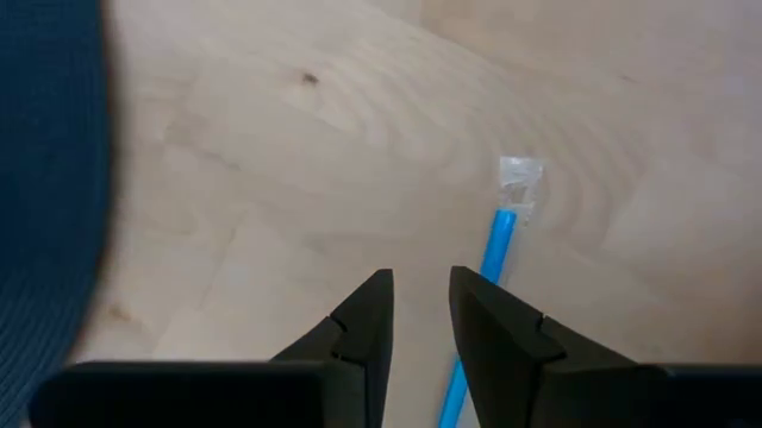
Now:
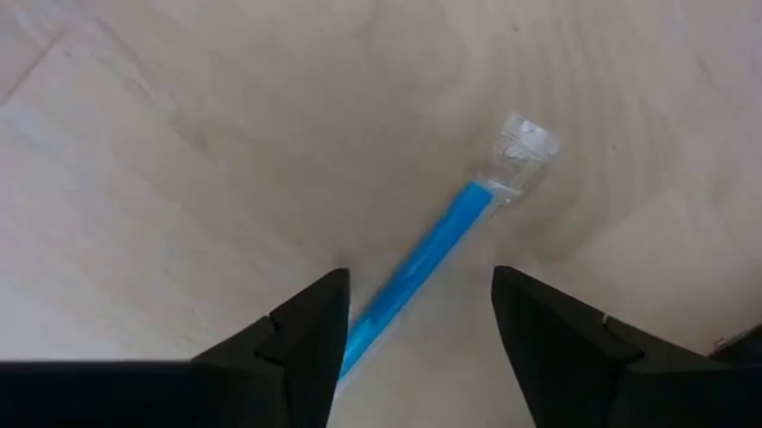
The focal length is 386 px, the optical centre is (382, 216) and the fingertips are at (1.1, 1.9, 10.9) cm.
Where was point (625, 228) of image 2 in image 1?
[634, 204]
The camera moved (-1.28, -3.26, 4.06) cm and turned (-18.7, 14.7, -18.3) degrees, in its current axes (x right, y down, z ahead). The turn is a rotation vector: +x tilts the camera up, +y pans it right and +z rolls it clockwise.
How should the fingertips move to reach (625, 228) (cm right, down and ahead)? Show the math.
Match in image 1: (634, 204)
Lens distortion: small
Corrected for the turn = (634, 204) rotated by (18.7, -14.7, 18.3) degrees = (528, 143)
Parallax in x = 528 - 625 = -97 px
Pixels from centre = 528 - 382 = 146 px
Depth = (focal length × move right - pixels from centre × move ahead) / parallax = (386 × (-1.28) - 146 × 4.06) / (-97) = (-494.08 - 592.76) / (-97) = -1086.84 / (-97) = 11.2 cm
Right of the camera = (x - centre x) × depth / focal length = (625 - 382) × 11.2 / 386 = 7.1 cm
Down from the camera = (y - centre y) × depth / focal length = (228 - 216) × 11.2 / 386 = 0.3 cm
Offset = (right, down, depth) - fingertips = (7.1, 0.3, 11.2) - (1.1, 1.9, 10.9) = (6.0, -1.6, 0.3) cm
Is that point where the fingertips would close? no
